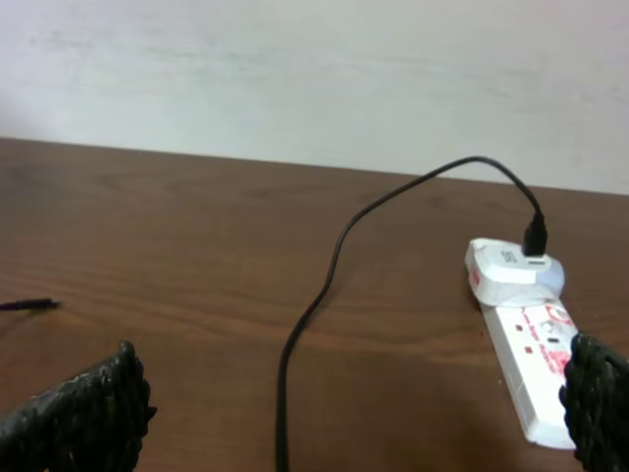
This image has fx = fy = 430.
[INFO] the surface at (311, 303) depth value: 14.4 inches
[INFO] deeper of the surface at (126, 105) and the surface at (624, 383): the surface at (126, 105)
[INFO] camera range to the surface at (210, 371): 12.0 inches
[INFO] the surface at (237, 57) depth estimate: 22.0 inches
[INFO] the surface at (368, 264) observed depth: 16.5 inches
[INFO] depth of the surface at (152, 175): 22.8 inches
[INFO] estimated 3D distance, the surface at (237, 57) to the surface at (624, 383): 22.5 inches
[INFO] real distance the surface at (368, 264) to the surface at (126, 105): 16.7 inches
